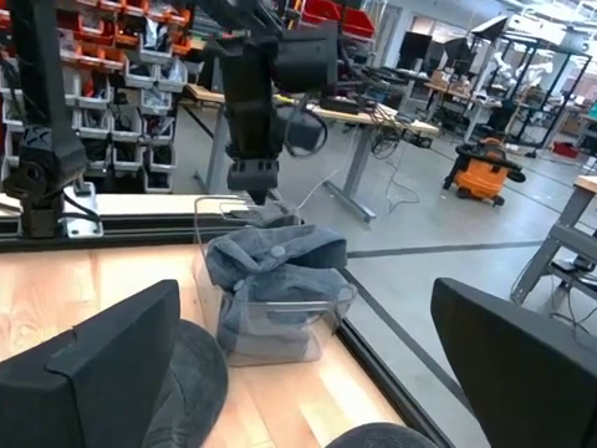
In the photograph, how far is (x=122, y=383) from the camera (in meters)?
0.070

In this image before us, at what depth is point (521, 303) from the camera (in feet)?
8.631

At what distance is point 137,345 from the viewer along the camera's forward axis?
7.6 cm

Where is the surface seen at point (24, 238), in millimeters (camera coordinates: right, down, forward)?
(-393, 20, 530)

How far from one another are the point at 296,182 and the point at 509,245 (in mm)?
1824

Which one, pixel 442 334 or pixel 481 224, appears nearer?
pixel 442 334

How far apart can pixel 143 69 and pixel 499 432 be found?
2.237m

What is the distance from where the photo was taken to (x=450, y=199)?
4063 millimetres

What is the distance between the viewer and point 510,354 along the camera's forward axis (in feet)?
0.254

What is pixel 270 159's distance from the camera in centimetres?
44.8

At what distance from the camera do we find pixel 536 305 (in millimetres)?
2612

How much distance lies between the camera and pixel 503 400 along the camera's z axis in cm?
8.0

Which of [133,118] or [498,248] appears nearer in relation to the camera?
[133,118]

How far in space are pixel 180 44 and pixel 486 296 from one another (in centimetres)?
232.1

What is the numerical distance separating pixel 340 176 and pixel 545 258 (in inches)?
70.14

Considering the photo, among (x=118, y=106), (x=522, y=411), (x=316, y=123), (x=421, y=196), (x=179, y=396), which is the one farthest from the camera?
(x=421, y=196)

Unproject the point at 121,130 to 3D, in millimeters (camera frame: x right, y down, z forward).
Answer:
(-957, -507, 2055)

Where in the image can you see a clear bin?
(275, 305)
